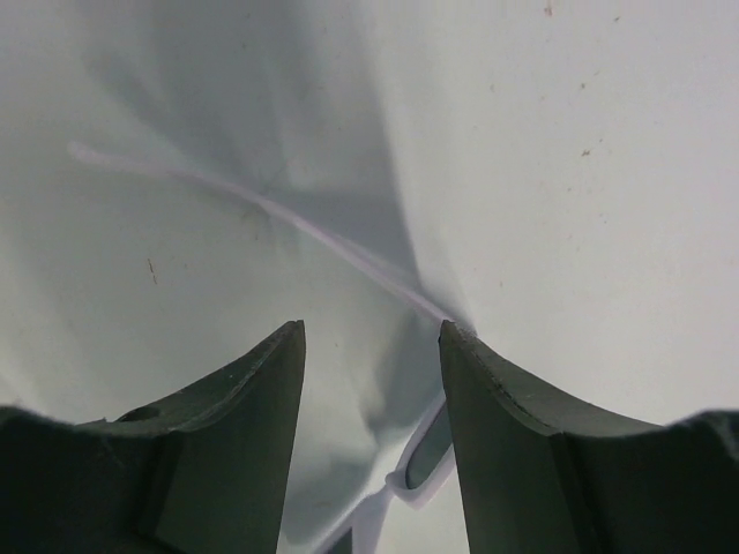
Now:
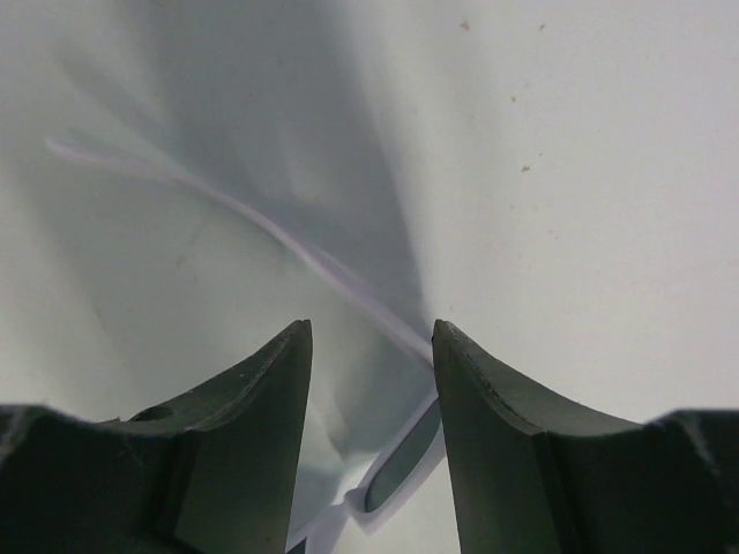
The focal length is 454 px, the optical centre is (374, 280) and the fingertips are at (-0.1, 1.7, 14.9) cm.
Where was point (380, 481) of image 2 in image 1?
[418, 458]
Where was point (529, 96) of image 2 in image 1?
[598, 84]
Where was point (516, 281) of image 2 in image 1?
[562, 261]
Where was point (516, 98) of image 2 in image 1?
[586, 85]
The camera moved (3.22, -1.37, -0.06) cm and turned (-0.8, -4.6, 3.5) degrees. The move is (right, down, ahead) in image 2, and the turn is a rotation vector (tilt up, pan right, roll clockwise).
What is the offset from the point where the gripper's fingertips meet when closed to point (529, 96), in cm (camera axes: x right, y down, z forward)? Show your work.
In image 1: (598, 84)
Lens distortion: small
With the camera's turn undone = (598, 84) rotated by (0.8, 4.6, -3.5) degrees = (633, 52)
Shift in x = 633 - 529 = 104 px
Pixels from centre = 633 - 374 = 259 px
Depth = (focal length * move right - pixels from centre * move ahead) / shift = (454 * 3.22 - 259 * (-0.06)) / 104 = (1461.88 - (-15.54)) / 104 = 1477.42 / 104 = 14.2 cm
Right of the camera = (x - centre x) * depth / focal length = (529 - 374) * 14.2 / 454 = 4.8 cm
Down from the camera = (y - centre y) * depth / focal length = (96 - 280) * 14.2 / 454 = -5.8 cm
From the fingertips = (right, down, depth) - fingertips = (4.8, -5.8, 14.2) - (-0.1, 1.7, 14.9) = (4.9, -7.5, -0.7) cm
Is that point where the fingertips would close? no
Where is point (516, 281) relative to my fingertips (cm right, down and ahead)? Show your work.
In image 1: (562, 261)
Lens distortion: small
With the camera's turn undone = (562, 261) rotated by (0.8, 4.6, -3.5) degrees = (605, 241)
Shift in x = 605 - 516 = 89 px
Pixels from centre = 605 - 374 = 231 px
Depth = (focal length * move right - pixels from centre * move ahead) / shift = (454 * 3.22 - 231 * (-0.06)) / 89 = (1461.88 - (-13.86)) / 89 = 1475.74 / 89 = 16.6 cm
Right of the camera = (x - centre x) * depth / focal length = (516 - 374) * 16.6 / 454 = 5.2 cm
Down from the camera = (y - centre y) * depth / focal length = (281 - 280) * 16.6 / 454 = 0.0 cm
From the fingertips = (right, down, depth) - fingertips = (5.2, 0.0, 16.6) - (-0.1, 1.7, 14.9) = (5.3, -1.7, 1.7) cm
Is that point where the fingertips would close? no
